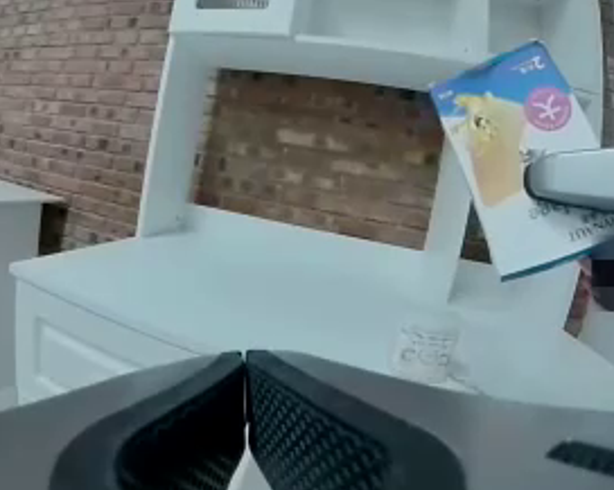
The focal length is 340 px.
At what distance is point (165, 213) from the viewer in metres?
0.847

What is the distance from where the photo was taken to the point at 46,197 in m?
1.007

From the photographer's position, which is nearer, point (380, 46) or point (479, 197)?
point (479, 197)

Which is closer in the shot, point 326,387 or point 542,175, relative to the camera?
point 326,387

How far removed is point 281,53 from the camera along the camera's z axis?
741 millimetres

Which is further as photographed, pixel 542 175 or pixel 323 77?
pixel 323 77

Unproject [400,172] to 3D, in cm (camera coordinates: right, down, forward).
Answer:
(27.5, -20.3, 97.9)

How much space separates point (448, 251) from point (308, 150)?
1.619 ft

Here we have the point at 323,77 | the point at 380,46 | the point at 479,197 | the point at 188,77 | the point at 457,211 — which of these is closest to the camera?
the point at 479,197

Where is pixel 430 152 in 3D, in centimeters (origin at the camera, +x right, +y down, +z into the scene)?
(36.2, -25.8, 96.3)

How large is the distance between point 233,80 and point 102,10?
665mm

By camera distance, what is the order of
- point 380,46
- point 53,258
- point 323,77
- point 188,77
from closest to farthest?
point 53,258
point 380,46
point 188,77
point 323,77

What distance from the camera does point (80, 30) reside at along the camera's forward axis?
98.2 cm

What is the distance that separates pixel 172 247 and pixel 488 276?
31.29 inches

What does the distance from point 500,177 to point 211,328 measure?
36.6 cm

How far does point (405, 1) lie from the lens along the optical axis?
837 mm

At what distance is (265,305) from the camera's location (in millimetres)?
548

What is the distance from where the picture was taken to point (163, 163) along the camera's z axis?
2.525 feet

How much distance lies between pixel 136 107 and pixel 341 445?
122.9 centimetres

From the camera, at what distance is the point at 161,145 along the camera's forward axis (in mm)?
742

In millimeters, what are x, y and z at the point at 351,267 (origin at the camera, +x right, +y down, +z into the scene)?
(116, 60, 915)

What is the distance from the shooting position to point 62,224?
1109 mm

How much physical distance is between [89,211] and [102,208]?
6.7cm
